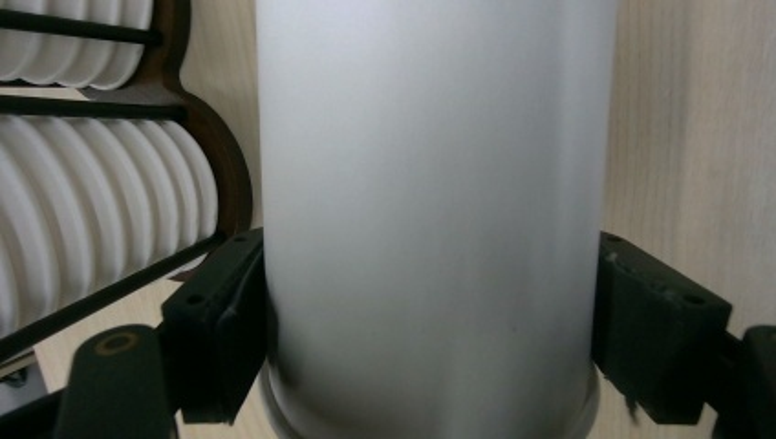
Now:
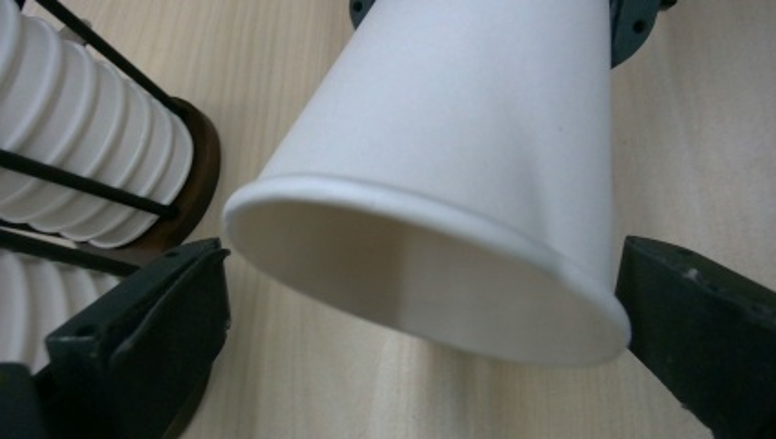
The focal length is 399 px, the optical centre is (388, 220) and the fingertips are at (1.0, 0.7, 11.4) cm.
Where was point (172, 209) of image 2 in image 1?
[154, 34]
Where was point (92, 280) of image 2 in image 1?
[107, 128]
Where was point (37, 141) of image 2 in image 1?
out of view
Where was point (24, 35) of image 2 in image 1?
out of view
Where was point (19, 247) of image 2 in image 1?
[22, 110]
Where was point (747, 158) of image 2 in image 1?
out of view
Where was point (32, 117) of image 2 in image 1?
out of view
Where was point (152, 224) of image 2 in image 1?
[141, 55]
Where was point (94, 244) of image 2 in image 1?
[96, 87]
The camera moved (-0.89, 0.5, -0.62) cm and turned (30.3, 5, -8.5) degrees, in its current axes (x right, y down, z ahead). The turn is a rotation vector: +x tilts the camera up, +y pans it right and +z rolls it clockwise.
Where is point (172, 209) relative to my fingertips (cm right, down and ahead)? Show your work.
Match in image 1: (154, 34)
Lens distortion: small
Corrected for the turn = (154, 34) rotated by (-30.3, -5, 8.5) degrees = (148, 221)
Disparity in x = 148 − 172 = -24 px
Pixels from centre = 148 − 388 = -240 px
Depth = (focal length × move right − pixels from centre × move ahead) / disparity = (399 × (-0.89) − (-240) × (-0.62)) / (-24) = (-355.11 − 148.8) / (-24) = -503.91 / (-24) = 21.0 cm
Right of the camera = (x − centre x) × depth / focal length = (172 − 388) × 21.0 / 399 = -11.4 cm
Down from the camera = (y − centre y) × depth / focal length = (209 − 220) × 21.0 / 399 = -0.6 cm
From the fingertips = (right, down, depth) − fingertips = (-11.4, -0.6, 21.0) − (1.0, 0.7, 11.4) = (-12.4, -1.3, 9.6) cm
Is that point where the fingertips would close? no
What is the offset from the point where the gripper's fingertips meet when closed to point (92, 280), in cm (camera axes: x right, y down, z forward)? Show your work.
Match in image 1: (107, 128)
Lens distortion: small
Corrected for the turn = (107, 128) rotated by (-30.3, -5, 8.5) degrees = (56, 298)
Disparity in x = 56 − 92 = -36 px
Pixels from centre = 56 − 388 = -332 px
Depth = (focal length × move right − pixels from centre × move ahead) / disparity = (399 × (-0.89) − (-332) × (-0.62)) / (-36) = (-355.11 − 205.84) / (-36) = -560.95 / (-36) = 15.6 cm
Right of the camera = (x − centre x) × depth / focal length = (92 − 388) × 15.6 / 399 = -11.6 cm
Down from the camera = (y − centre y) × depth / focal length = (280 − 220) × 15.6 / 399 = 2.3 cm
From the fingertips = (right, down, depth) − fingertips = (-11.6, 2.3, 15.6) − (1.0, 0.7, 11.4) = (-12.6, 1.6, 4.2) cm
Is that point where the fingertips would close? no
